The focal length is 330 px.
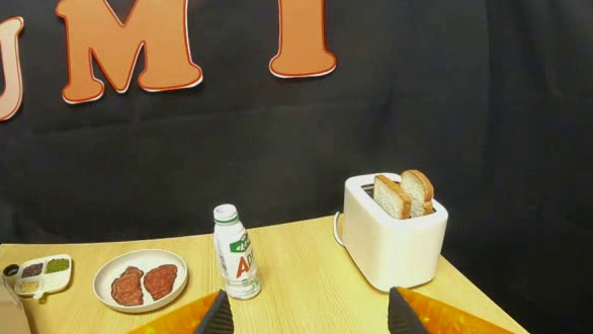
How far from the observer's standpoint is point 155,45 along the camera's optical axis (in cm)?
63.2

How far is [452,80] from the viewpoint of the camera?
78.9cm

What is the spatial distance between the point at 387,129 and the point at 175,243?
625 mm

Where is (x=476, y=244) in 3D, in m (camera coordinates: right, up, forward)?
(0.583, -0.294, 0.905)

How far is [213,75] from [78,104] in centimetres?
35.6

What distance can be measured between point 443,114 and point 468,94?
10.7cm

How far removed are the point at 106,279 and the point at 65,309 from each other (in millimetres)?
123

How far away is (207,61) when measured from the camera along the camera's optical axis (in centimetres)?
67.4

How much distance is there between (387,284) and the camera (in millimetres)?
461

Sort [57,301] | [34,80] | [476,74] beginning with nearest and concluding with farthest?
[57,301], [34,80], [476,74]

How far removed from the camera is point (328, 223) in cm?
73.5

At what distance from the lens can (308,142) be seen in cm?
80.2

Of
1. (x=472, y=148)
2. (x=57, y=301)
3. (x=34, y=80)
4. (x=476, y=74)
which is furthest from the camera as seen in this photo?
(x=472, y=148)

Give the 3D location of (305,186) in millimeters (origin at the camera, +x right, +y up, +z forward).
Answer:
(23, -60, 853)

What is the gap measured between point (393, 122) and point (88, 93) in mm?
785

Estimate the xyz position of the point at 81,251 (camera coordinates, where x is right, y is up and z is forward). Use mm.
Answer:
(-537, -247, 649)

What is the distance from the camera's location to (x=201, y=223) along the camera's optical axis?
84.1 cm

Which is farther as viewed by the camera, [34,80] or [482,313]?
[34,80]

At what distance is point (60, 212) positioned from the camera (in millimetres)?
742

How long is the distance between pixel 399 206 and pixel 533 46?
620 mm

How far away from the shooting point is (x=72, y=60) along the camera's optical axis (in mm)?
595

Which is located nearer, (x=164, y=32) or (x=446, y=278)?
(x=446, y=278)
